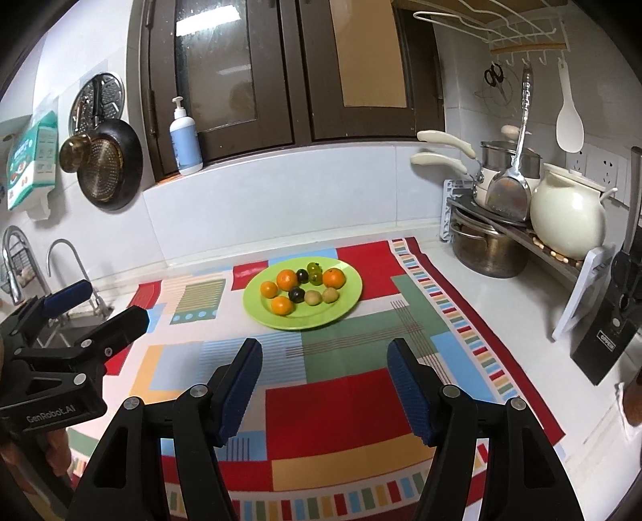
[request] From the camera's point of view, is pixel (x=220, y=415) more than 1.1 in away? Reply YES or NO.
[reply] YES
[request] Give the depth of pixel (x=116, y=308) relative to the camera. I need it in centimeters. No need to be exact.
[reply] 47 cm
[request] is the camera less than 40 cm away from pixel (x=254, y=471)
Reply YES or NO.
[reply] YES
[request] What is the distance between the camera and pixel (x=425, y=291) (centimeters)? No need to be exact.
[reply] 43 cm
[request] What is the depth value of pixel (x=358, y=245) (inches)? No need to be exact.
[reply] 22 in
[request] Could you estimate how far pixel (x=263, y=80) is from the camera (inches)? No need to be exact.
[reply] 16 in
